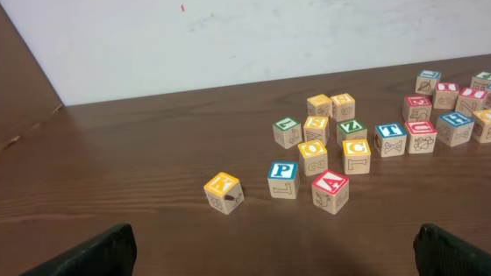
For a two-finger grasp, how wide is the yellow-topped block?
0.044 m wide.
Which is nearest the camera out of the brown wooden table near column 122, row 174 and the yellow-topped block?
The yellow-topped block, by the look of it.
Kindly provide the distance between the yellow-topped block near column 224, row 192 and the brown wooden table.
0.197 m
